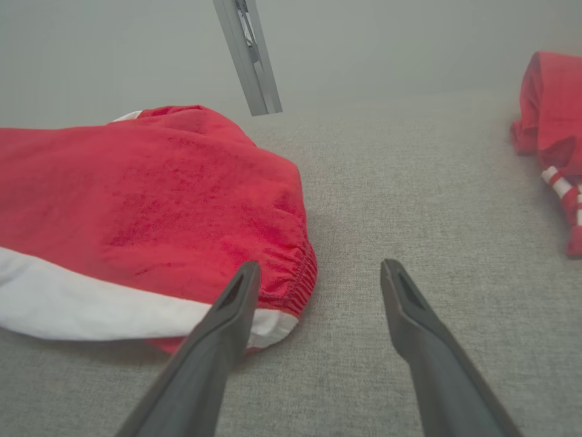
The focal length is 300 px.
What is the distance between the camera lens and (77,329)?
12.7cm

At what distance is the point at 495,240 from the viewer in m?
0.139

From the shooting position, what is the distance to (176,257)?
0.131 metres

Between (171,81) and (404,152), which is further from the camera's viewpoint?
(171,81)

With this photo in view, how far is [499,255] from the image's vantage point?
0.132 m

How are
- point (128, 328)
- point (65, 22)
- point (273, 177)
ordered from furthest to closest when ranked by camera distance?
point (65, 22), point (273, 177), point (128, 328)

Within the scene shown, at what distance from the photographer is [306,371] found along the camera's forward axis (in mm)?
116

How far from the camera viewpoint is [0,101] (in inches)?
31.86

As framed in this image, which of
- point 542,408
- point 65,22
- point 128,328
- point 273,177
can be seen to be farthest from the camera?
point 65,22

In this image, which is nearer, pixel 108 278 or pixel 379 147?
pixel 108 278

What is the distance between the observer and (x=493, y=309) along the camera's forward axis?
11.4 cm

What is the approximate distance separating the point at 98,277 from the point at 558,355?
18.4 centimetres

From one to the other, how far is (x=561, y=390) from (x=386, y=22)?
1.983 ft

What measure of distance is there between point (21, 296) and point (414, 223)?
0.619 ft

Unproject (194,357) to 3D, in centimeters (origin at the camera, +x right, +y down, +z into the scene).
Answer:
(-2.2, 3.2, 6.8)

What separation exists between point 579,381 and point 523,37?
62.3 cm

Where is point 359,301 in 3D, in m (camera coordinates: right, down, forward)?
(0.031, 0.038, 0.132)

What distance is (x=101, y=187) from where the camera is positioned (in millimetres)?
139

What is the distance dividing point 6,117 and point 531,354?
1158 millimetres

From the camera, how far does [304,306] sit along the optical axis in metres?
0.135

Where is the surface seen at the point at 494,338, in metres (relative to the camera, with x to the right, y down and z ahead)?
(0.079, 0.047, 0.107)

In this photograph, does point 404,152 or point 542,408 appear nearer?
point 542,408

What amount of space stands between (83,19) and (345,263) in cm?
77.6
